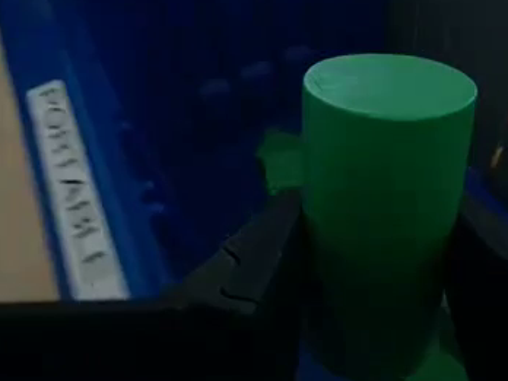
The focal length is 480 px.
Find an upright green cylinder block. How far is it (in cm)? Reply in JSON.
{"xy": [384, 177], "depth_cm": 7.6}
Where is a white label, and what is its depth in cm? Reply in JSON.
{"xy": [75, 191], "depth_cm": 10.8}
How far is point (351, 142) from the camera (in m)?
0.076
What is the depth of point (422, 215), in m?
0.080
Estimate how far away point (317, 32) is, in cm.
30.7
